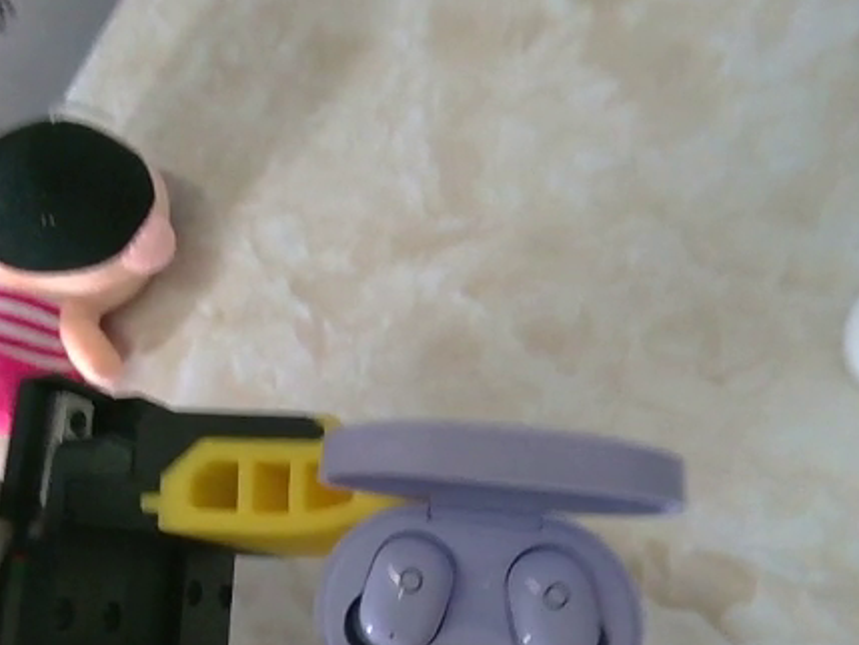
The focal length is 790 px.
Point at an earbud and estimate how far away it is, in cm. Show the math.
Position in the image: (555, 615)
Endpoints: (511, 620), (595, 601)
Apparent span = sqrt((595 - 511)**2 + (620 - 601)**2) = 86 px
Real span ~ 1.5 cm
Depth = focal length * real span / apparent span = 790 * 1.5 / 86 = 13.8 cm
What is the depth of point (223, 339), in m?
0.424
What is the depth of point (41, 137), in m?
0.402
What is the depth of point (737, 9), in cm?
33.0
